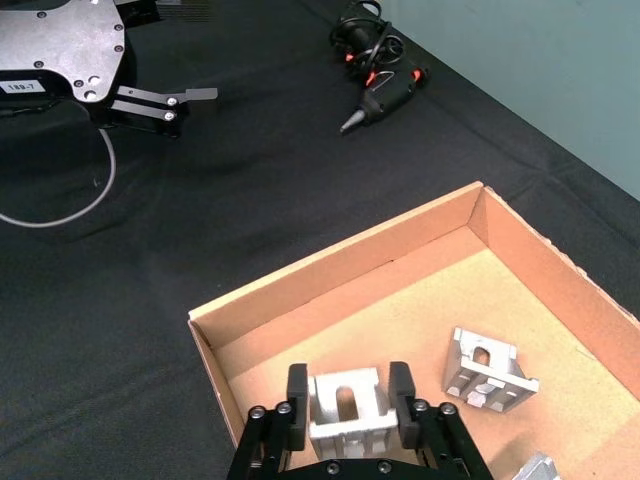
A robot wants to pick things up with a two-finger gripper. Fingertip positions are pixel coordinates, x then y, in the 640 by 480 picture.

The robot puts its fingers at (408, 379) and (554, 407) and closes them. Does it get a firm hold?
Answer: Yes

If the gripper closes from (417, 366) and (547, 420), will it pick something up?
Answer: Yes

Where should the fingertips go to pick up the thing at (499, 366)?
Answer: [[426, 355], [542, 397]]

